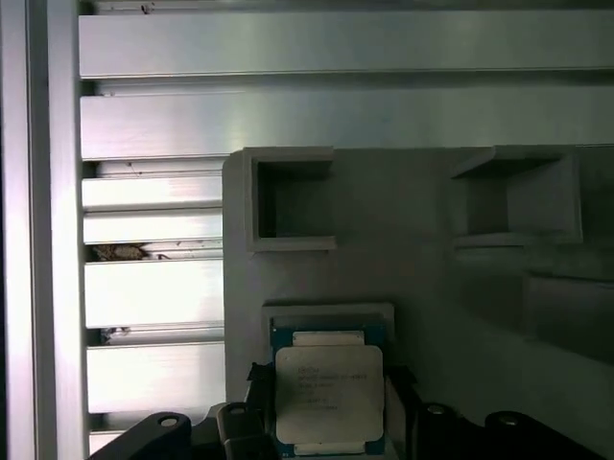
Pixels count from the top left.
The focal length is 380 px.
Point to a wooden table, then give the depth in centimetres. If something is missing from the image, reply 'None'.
None
